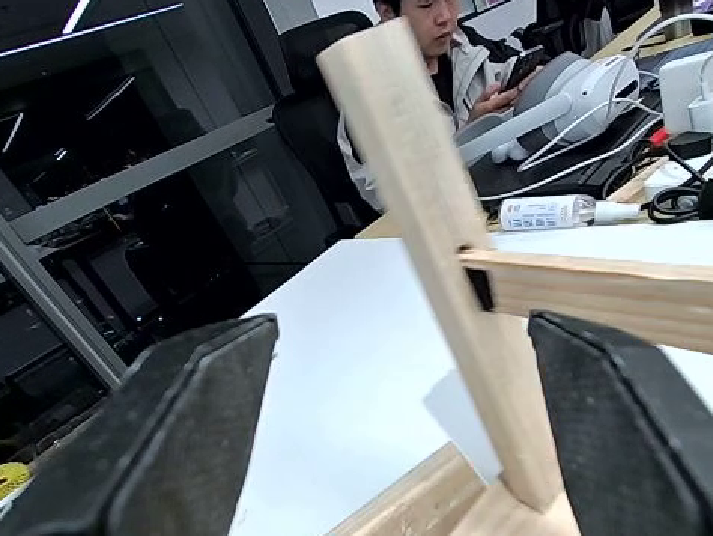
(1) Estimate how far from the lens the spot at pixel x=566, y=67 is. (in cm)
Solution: 60.1 cm
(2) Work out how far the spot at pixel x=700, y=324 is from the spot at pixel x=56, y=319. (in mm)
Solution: 1477 mm
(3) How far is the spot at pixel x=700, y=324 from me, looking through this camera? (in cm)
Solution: 11.9 cm
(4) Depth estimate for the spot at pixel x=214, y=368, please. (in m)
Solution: 0.073 m
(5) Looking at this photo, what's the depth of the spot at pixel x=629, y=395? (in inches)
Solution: 2.3 in
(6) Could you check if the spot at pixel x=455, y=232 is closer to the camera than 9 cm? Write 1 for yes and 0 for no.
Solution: 0
